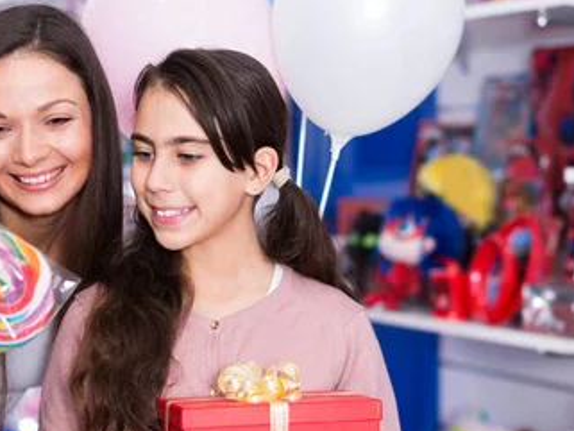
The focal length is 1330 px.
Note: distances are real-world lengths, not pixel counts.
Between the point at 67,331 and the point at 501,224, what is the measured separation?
1.71 meters

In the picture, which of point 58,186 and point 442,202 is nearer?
point 58,186

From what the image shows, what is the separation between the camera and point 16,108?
2.17 metres

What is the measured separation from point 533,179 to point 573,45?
353 millimetres

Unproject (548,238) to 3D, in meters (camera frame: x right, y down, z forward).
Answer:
(0.65, 0.06, 3.32)

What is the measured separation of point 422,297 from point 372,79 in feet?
4.94

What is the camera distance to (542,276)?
10.7 ft

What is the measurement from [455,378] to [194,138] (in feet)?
7.15

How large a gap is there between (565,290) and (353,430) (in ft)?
4.35

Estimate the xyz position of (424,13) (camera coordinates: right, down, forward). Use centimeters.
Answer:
(24, -35, 231)

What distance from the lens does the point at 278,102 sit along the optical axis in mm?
2128

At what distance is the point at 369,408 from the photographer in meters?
1.83

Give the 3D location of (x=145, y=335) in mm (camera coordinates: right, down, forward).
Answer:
(-219, 186, 2046)

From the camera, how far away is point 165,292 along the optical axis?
2127 mm

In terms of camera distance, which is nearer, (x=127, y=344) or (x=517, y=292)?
(x=127, y=344)

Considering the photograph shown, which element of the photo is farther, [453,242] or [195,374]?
[453,242]

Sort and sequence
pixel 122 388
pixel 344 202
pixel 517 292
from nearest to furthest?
pixel 122 388 → pixel 517 292 → pixel 344 202

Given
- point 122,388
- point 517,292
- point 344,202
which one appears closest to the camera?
point 122,388

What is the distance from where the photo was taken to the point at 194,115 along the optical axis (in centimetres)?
199

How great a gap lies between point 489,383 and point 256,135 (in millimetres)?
1985

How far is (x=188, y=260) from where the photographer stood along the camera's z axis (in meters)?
2.18

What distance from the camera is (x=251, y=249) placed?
2.20m

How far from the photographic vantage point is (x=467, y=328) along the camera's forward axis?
3.30 metres
